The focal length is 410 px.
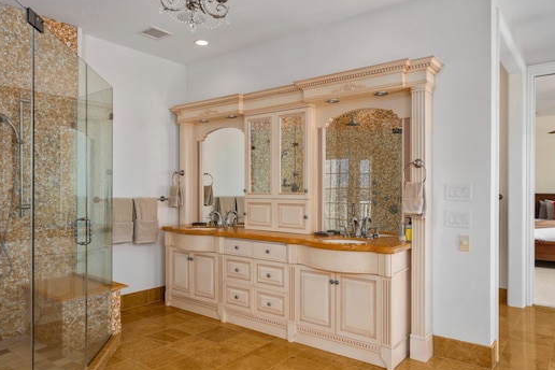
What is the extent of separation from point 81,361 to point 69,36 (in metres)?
2.92

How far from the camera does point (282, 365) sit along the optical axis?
296 centimetres

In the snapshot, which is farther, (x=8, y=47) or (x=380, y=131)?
(x=380, y=131)

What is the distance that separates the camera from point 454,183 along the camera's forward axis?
309 cm

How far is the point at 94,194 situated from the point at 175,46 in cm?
203

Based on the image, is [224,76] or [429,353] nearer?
[429,353]

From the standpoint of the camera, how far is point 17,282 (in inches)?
84.8

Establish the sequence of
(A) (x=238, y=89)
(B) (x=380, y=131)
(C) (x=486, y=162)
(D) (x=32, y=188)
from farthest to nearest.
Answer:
1. (A) (x=238, y=89)
2. (B) (x=380, y=131)
3. (C) (x=486, y=162)
4. (D) (x=32, y=188)

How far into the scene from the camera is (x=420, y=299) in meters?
3.10

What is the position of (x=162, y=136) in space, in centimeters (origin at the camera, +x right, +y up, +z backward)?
(-133, 57, -481)

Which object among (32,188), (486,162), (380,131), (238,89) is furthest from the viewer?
(238,89)

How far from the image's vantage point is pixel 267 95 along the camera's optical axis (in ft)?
13.3

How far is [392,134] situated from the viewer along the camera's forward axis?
3540 mm

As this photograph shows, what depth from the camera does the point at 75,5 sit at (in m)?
3.51

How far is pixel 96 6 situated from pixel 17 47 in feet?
4.78

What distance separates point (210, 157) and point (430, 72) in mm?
2586

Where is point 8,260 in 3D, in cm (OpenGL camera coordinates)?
(-140, -39, -211)

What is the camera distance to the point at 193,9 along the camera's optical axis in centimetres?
229

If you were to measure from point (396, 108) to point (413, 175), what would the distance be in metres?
0.59

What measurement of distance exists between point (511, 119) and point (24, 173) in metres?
4.69

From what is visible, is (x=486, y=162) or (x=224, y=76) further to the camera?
(x=224, y=76)

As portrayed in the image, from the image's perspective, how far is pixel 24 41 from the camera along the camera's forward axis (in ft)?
7.41

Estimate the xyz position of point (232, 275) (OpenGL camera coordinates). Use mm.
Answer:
(-423, -861, -3871)
